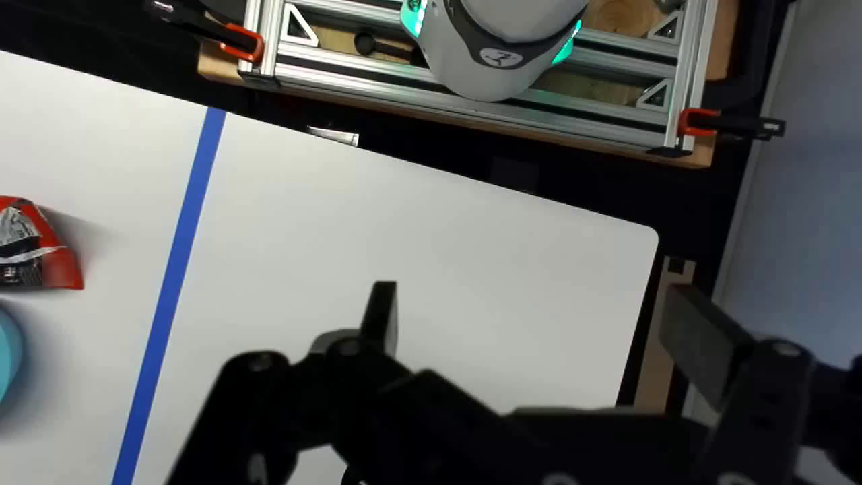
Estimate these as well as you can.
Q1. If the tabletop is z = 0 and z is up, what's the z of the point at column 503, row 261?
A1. Its height is 0 mm.

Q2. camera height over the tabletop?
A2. The camera is at 653 mm.

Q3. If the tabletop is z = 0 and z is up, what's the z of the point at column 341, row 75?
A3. It's 53 mm up.

